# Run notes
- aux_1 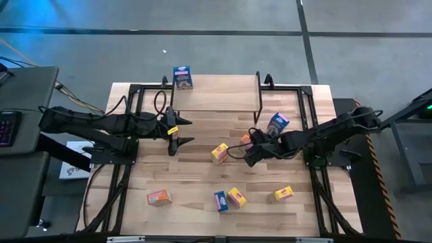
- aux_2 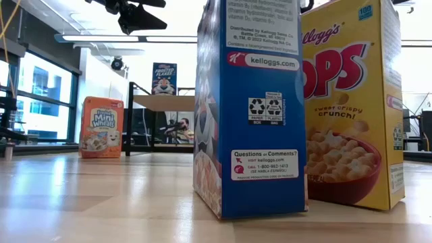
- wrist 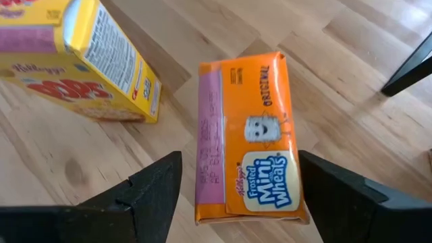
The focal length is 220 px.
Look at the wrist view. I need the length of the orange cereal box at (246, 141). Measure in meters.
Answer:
0.066 m end to end.
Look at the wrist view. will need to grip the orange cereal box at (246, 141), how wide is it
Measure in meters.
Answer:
About 0.040 m.
